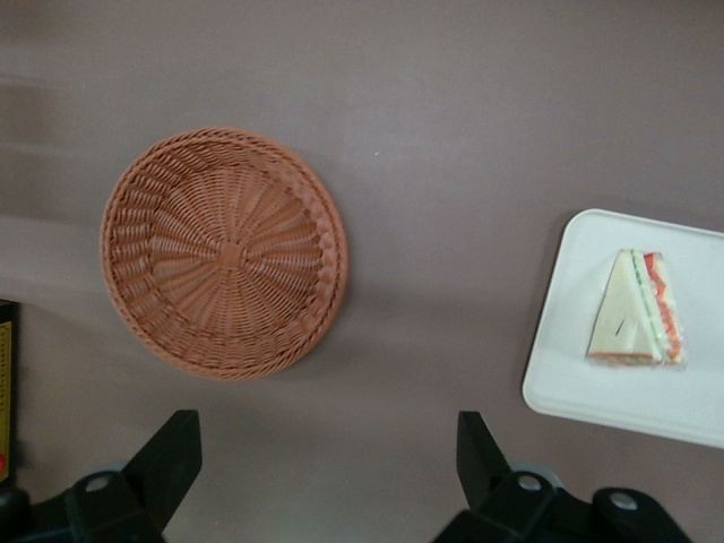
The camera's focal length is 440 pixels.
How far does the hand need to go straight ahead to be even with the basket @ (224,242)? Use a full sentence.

Along where the gripper points, the separation between its tips and the basket @ (224,242) is 38.8cm.

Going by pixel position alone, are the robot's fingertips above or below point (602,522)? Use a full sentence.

The robot's fingertips appear above point (602,522) in the image.

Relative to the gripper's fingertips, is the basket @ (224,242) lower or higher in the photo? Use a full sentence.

The basket @ (224,242) is higher in the photo.

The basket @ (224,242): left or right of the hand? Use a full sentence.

Compared with the jaws, the basket @ (224,242) is off to the left.

